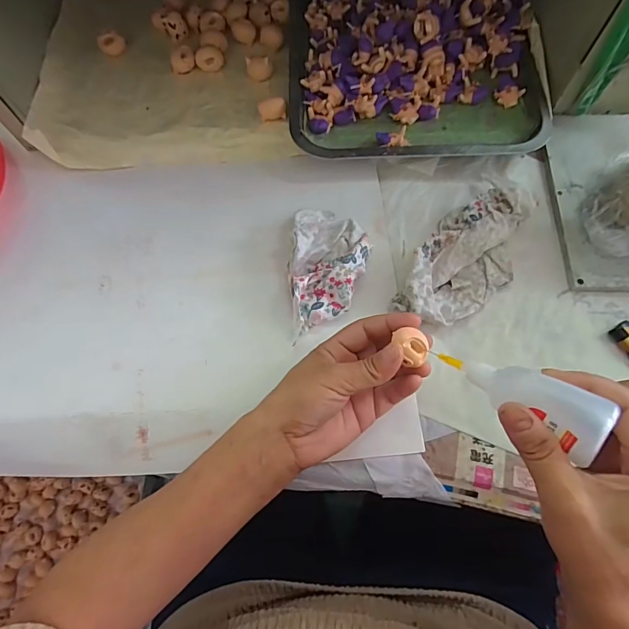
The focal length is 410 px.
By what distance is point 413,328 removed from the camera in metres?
0.305

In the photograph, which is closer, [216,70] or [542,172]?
[542,172]

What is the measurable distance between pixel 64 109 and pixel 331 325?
37.0 centimetres

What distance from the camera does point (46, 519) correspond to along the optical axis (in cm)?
74.3

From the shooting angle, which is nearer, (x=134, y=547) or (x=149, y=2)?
(x=134, y=547)

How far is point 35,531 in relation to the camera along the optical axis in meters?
0.733

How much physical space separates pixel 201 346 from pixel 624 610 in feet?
1.081

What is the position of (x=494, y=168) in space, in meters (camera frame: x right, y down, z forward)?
(0.188, -0.153, 0.433)

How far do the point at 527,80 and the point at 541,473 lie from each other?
41.4 centimetres

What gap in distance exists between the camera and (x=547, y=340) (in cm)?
36.7

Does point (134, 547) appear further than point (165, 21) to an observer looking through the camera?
No

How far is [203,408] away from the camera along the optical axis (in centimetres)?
34.9

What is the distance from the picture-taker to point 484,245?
0.376 m

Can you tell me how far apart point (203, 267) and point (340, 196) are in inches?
6.08

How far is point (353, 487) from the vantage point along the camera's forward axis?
13.07 inches

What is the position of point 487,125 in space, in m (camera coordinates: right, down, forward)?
(0.182, -0.200, 0.435)

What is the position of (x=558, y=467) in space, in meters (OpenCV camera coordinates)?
(0.133, 0.083, 0.224)

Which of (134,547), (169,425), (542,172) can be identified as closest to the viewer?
(134,547)

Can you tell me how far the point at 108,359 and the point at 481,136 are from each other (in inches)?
16.73

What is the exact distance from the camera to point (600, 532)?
214 mm

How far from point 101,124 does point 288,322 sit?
301mm

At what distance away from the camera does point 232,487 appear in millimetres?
285

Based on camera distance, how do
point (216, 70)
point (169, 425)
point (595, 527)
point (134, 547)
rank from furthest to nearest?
point (216, 70) > point (169, 425) > point (134, 547) > point (595, 527)
